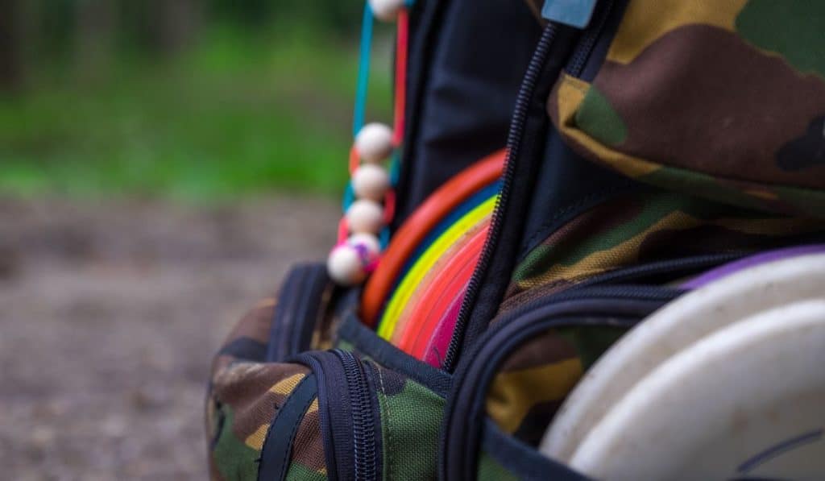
In the real scene, the yellow disc seen at (429, 263) and the orange disc seen at (422, 228) are separated by twenty-five millimetres, point to point.
Depth comparison of the zipper teeth seen at (506, 186) and the yellow disc seen at (429, 263): the farther is the yellow disc.
The photo places the orange disc seen at (422, 228) at a depth of seven hundred ten millimetres.
